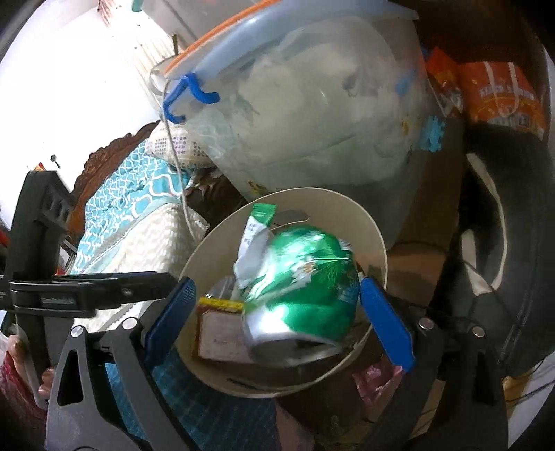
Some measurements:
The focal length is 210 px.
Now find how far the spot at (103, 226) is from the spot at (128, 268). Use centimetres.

111.6 cm

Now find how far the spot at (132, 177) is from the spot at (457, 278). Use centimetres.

211.6 cm

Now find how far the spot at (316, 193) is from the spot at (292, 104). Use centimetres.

9.9 cm

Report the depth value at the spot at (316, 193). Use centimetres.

22.4 cm

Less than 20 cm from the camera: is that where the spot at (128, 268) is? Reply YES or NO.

NO

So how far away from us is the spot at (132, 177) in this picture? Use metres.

1.555 m

